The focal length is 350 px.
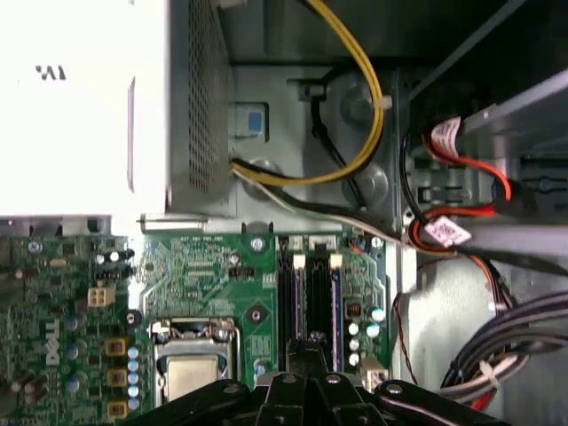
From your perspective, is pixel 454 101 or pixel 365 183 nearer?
pixel 454 101

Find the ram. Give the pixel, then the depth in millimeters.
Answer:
(335, 297), 192 millimeters

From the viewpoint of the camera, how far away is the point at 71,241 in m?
0.21

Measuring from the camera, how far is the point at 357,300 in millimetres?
210

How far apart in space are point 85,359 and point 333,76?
0.761 ft

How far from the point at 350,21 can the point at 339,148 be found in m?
0.08

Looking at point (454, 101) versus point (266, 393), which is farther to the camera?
point (454, 101)

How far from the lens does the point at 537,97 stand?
0.12 m

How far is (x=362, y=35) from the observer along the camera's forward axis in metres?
0.19

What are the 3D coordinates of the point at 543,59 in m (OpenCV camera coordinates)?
(0.086, -0.052, 0.114)

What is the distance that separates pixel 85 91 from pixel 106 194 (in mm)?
22

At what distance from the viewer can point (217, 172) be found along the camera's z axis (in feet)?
0.48

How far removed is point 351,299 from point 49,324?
18.2 centimetres

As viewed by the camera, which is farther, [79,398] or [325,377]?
[79,398]

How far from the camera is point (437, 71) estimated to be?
0.607 feet

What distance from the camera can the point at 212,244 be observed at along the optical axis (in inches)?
8.39

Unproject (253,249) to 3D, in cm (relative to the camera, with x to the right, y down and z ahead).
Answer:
(-1.8, 1.9, 21.4)

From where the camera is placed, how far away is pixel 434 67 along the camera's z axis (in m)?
0.22
